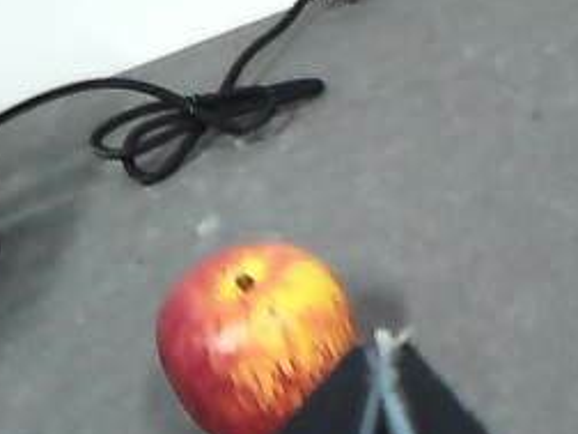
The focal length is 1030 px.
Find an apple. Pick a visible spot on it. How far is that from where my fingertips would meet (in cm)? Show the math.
Where the fingertips would meet: at (384, 368), depth ≈ 13.4 cm
Apple: at (248, 341), depth ≈ 36.7 cm
Ahead = object depth − fingertip depth = 36.7 − 13.4 = 23.3 cm
Right of the fingertips ≈ -4.8 cm
Down from the fingertips ≈ 3.5 cm
Distance = √(ahead² + right² + down²) = √(23.3² + (-4.8)² + 3.5²) = 24.0 cm
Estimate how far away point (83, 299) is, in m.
0.542
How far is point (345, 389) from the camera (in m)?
0.112
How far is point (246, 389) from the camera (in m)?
0.366
